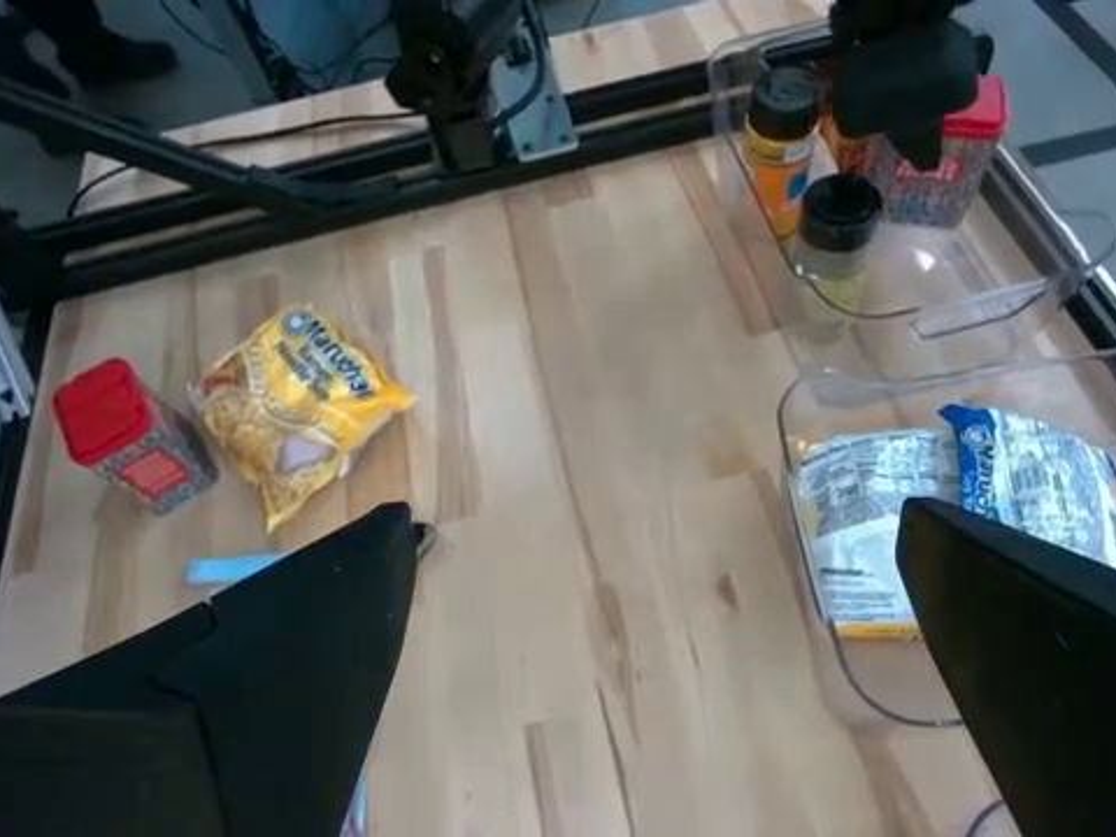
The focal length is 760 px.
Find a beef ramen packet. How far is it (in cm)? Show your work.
Position in the image: (296, 396)
Endpoints: (230, 458), (361, 349)
Apparent size = √((361 - 230)² + (458 - 349)²) = 170 px
True size ≈ 10.6 cm
Distance = focal length · true size / apparent size = 760 · 10.6 / 170 = 47.4 cm
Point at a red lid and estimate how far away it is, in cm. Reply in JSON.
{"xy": [101, 405], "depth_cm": 44.2}
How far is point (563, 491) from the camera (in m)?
0.471
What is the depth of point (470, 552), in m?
0.456
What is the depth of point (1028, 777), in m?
0.086
